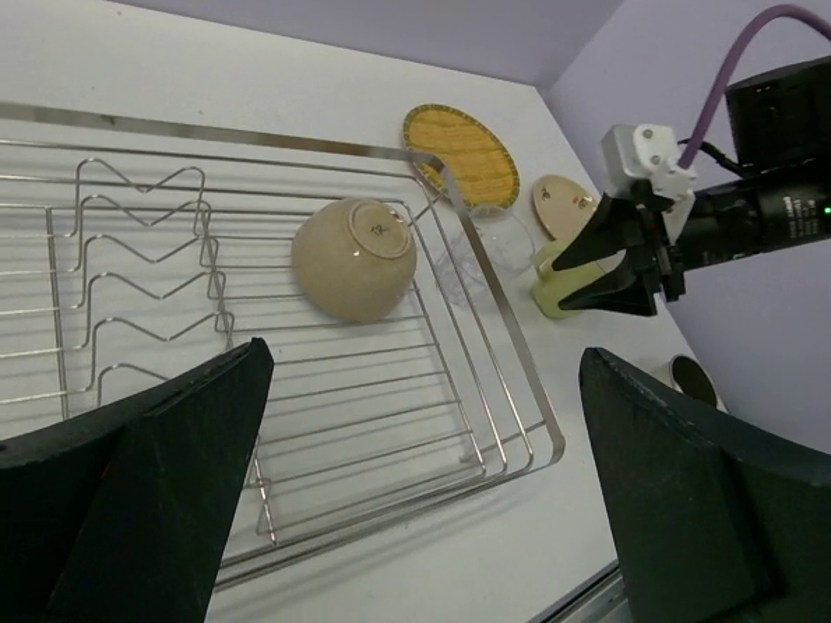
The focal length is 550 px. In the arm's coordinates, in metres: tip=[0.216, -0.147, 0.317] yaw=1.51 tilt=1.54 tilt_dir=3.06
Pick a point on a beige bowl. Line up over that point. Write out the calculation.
Beige bowl: at (352, 249)
Going straight down, the gripper lands at: (194, 558)
Error right in the image ≈ 0.046 m
Error up in the image ≈ 0.227 m
Image right, in the arm's axes = (cos(yaw), sin(yaw)) = (cos(1.51), sin(1.51)) = (0.061, 0.998)
Image up, in the arm's axes = (-sin(yaw), cos(yaw)) = (-0.998, 0.061)
Move = error right × image right + error up × image up = 0.046 × (0.061, 0.998) + 0.227 × (-0.998, 0.061) = (-0.224, 0.060) m
Target = tip + move = (0.216, -0.147) + (-0.224, 0.060) = (-0.008, -0.087) m
Distance to move = √((-0.224)² + 0.060²) = 0.232 m
Lined up to begin with (within 0.02 m)? 0.232 ≥ 0.02, so no
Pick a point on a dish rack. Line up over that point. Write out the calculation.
Dish rack: at (147, 231)
Going straight down, the gripper lands at: (194, 558)
Error right in the image ≈ -0.107 m
Error up in the image ≈ 0.238 m
Image right, in the arm's axes = (cos(yaw), sin(yaw)) = (cos(1.51), sin(1.51)) = (0.061, 0.998)
Image up, in the arm's axes = (-sin(yaw), cos(yaw)) = (-0.998, 0.061)
Move = error right × image right + error up × image up = -0.107 × (0.061, 0.998) + 0.238 × (-0.998, 0.061) = (-0.244, -0.092) m
Target = tip + move = (0.216, -0.147) + (-0.244, -0.092) = (-0.028, -0.239) m
Distance to move = √((-0.244)² + (-0.092)²) = 0.261 m
Lined up to begin with (within 0.02 m)? 0.261 ≥ 0.02, so no
